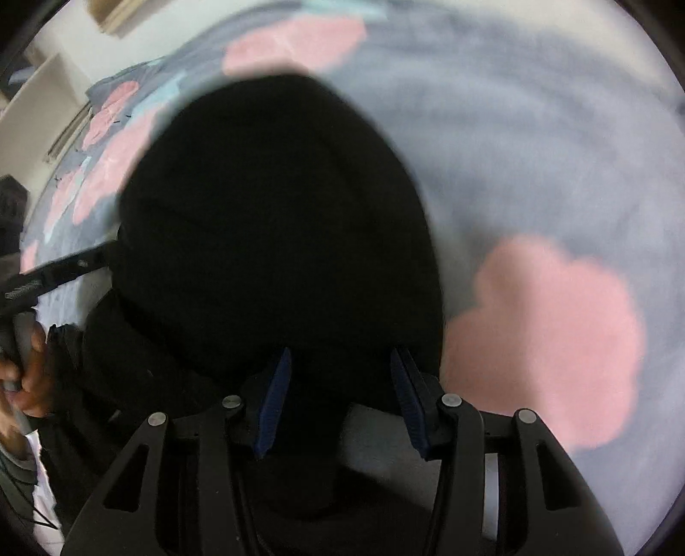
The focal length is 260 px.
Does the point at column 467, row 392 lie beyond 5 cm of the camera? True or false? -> True
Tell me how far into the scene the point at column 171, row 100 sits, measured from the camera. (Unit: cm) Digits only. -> 26.4
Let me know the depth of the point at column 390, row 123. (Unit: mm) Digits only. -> 182
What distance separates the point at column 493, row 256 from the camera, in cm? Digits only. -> 14.0
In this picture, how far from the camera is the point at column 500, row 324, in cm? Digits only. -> 12.8
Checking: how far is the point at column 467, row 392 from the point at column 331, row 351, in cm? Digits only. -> 7.8
